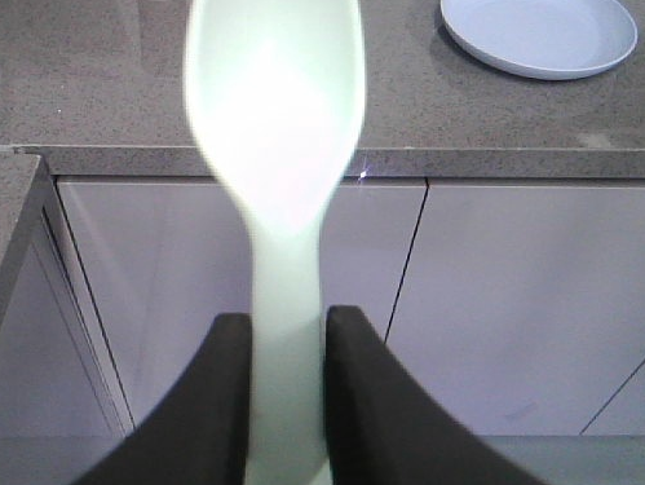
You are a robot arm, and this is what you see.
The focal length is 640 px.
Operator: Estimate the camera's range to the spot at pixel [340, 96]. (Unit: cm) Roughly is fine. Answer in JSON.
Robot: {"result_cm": 15}
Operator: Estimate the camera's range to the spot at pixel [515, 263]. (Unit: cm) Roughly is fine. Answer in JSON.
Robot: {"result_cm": 81}
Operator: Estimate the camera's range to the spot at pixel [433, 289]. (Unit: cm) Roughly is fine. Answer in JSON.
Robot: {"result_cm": 85}
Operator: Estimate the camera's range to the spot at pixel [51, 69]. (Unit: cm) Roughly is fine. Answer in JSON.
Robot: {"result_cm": 68}
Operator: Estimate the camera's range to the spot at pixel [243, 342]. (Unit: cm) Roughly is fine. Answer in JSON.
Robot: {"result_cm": 10}
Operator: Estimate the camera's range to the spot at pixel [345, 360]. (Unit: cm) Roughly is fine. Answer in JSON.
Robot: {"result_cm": 10}
